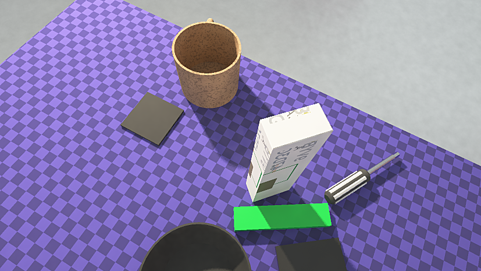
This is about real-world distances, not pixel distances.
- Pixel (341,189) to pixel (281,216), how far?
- roughly 9.0 cm
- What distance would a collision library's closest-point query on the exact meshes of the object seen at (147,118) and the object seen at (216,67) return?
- roughly 1.9 cm
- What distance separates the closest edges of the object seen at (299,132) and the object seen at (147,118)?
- roughly 13.6 cm
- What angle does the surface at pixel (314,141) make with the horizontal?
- roughly 90°
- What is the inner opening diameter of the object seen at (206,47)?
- roughly 8.8 cm
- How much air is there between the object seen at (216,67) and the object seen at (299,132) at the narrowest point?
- roughly 12.8 cm
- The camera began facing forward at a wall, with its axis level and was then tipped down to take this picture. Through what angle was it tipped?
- roughly 65°
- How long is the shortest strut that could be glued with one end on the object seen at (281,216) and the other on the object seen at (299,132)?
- roughly 0.8 cm
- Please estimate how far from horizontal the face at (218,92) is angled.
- roughly 89°
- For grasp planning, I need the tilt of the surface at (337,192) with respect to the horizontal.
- roughly 7°
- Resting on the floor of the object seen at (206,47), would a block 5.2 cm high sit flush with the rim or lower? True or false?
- true
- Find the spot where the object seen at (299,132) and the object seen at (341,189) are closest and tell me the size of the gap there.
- roughly 4.7 cm
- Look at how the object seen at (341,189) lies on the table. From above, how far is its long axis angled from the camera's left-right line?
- roughly 31°
